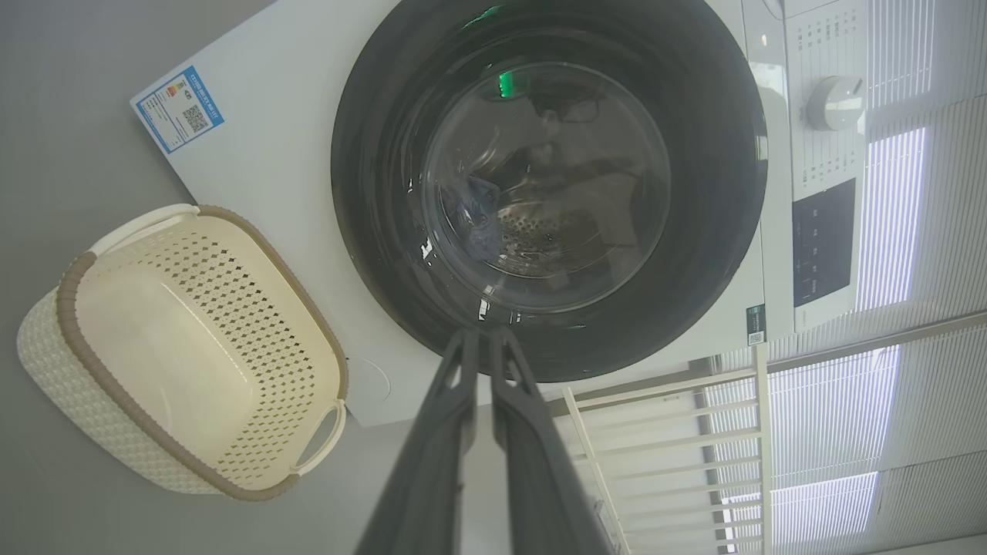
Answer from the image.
Prompt: Let me know whether the basket exceeds 200 mm in width. Write 1 for yes and 0 for no.
Response: 1

Prompt: What distance separates the washing machine near (x=515, y=164) from the basket near (x=180, y=349) (mm)?
Response: Around 479 mm.

Prompt: I want to know how far the basket is from the camera. In mm, please.
Response: Around 459 mm.

Prompt: the depth at the washing machine (mm)?
Response: Around 458 mm.

